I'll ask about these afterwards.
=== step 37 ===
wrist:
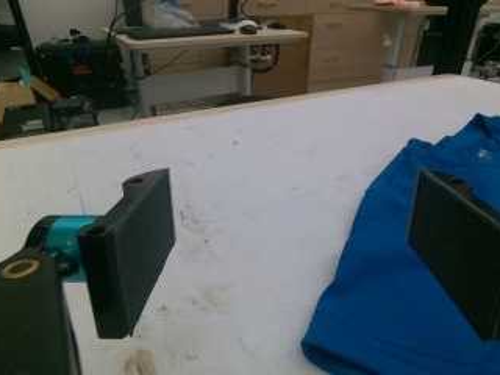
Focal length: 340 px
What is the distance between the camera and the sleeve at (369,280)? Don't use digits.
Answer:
seventeen centimetres
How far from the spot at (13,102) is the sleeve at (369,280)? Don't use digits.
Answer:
two hundred seventeen centimetres
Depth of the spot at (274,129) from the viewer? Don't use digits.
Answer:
thirty-seven centimetres
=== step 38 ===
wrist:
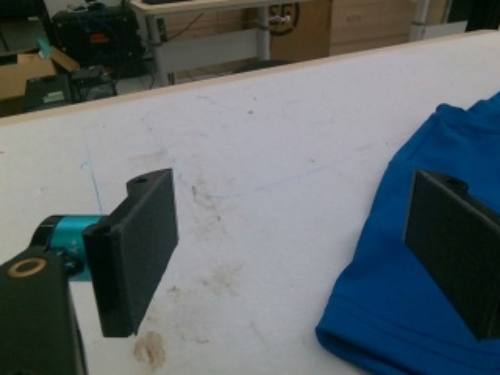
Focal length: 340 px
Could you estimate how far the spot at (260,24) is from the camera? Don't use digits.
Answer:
one hundred eighty-one centimetres
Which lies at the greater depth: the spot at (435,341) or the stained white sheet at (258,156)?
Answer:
the stained white sheet at (258,156)
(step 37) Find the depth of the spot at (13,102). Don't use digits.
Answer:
one hundred eighty-three centimetres
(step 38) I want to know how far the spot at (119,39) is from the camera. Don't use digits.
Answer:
two hundred thirty-nine centimetres
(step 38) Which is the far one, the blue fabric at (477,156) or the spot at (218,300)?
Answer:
the blue fabric at (477,156)
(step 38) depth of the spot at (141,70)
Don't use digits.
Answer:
two hundred fifty-five centimetres
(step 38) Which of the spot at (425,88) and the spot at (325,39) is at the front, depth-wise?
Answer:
the spot at (425,88)
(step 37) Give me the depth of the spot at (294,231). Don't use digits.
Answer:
twenty-one centimetres
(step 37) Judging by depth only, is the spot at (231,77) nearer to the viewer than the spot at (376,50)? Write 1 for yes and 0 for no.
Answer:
1
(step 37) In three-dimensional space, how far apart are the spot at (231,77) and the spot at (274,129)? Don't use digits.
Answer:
one hundred sixty-seven centimetres
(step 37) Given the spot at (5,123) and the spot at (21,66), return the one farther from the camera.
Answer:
the spot at (21,66)
